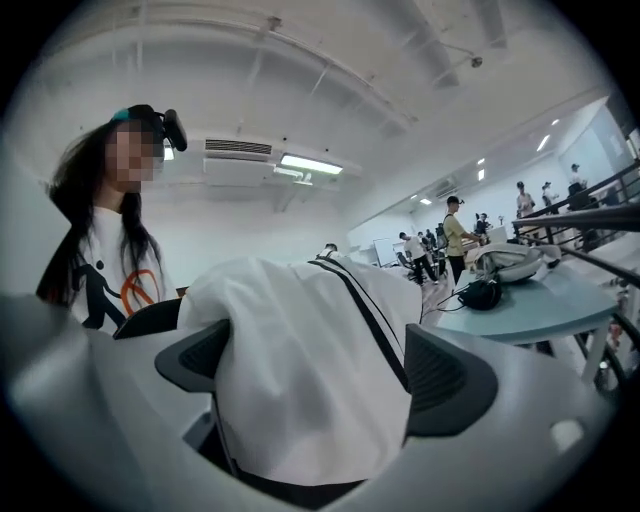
Input: Depth of pixel 369,198 from the viewer? No need to be exact.
Output: about 11 feet
Input: From this vantage point, how far off is pixel 231,135? No need to be exact.
Output: about 6 feet
Input: Depth check: is pixel 205,250 in front of pixel 318,238 from the camera's point of view? (yes/no)
Output: yes
Input: Is pixel 338,169 or is pixel 266,254 the farther one from the camera?
Output: pixel 266,254
Input: depth from camera for pixel 377,120
No need to be exact.
Output: about 7 feet
Input: How much is the distance from pixel 377,120 to pixel 338,169? No need to be exact.
Output: about 4 feet
Input: Find the real distance, not the image one, between pixel 231,135 and pixel 266,254. No need to be exact.
Output: about 7 feet
